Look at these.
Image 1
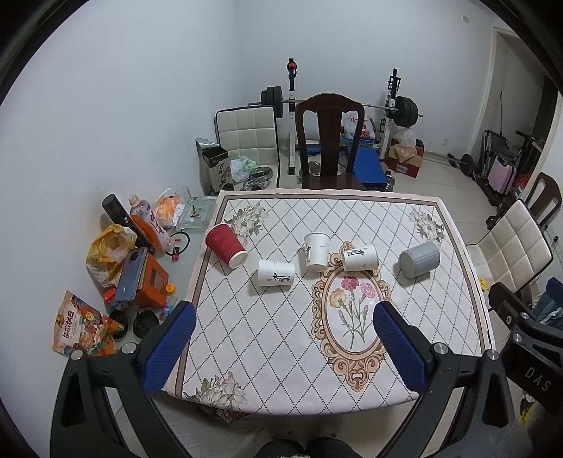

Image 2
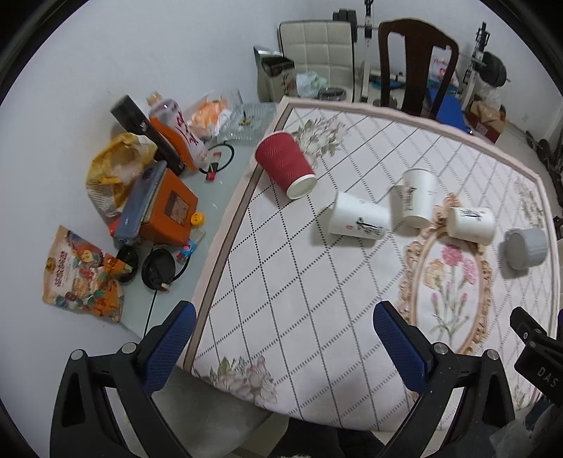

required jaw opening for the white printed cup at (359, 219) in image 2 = 6 centimeters
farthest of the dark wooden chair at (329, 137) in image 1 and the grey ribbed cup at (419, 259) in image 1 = the dark wooden chair
